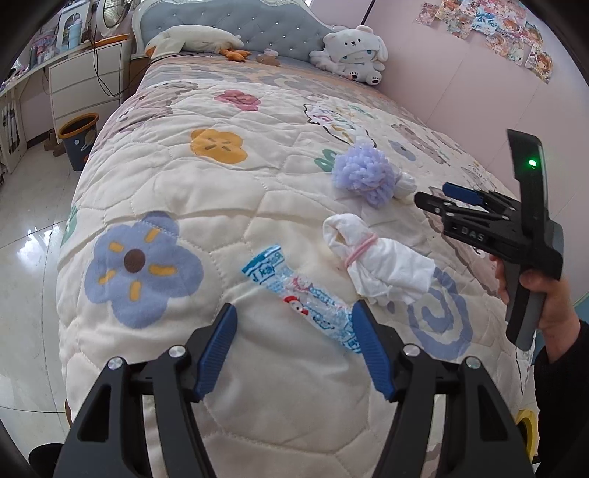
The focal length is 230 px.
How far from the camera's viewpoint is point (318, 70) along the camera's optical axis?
131.2 cm

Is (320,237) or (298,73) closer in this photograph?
(320,237)

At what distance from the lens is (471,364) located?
0.189ft

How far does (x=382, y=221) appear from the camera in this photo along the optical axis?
0.23 m

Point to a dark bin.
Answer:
[79, 142]

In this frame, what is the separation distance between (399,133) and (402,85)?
1.49 metres

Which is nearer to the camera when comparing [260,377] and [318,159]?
[260,377]

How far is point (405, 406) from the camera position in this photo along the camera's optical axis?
0.05 m

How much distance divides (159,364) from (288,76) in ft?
3.55

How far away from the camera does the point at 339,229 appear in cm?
15.1

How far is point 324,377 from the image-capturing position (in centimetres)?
10.8

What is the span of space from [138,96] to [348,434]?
1.732 ft

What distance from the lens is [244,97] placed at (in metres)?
0.34

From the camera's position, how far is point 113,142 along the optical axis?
186 mm

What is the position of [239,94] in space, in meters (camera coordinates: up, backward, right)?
(0.284, -0.333, -0.101)

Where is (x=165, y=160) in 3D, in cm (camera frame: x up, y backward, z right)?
(8.2, -17.1, -11.8)

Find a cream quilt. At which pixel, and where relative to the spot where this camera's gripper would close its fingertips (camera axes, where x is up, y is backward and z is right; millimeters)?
[295, 110], offset (296, -236, 1)

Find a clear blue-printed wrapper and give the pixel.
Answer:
(306, 298)

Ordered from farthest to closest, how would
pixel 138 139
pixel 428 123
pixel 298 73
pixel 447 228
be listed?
pixel 428 123
pixel 298 73
pixel 138 139
pixel 447 228

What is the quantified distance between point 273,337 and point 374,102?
1.39 metres
